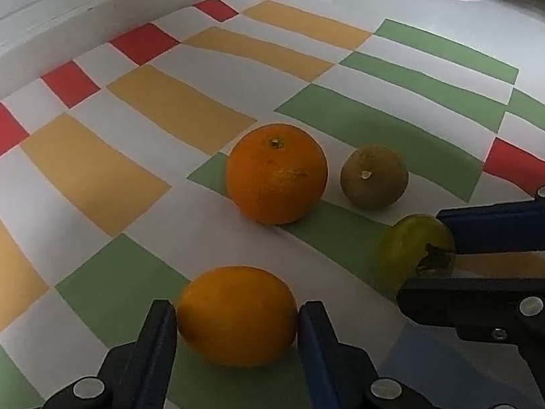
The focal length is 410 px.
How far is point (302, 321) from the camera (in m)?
0.114
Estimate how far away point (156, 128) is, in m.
0.221
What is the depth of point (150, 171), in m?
0.198
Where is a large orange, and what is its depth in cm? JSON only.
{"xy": [277, 172], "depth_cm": 15.2}
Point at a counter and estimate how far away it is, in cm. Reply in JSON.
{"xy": [412, 1], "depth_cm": 36.1}
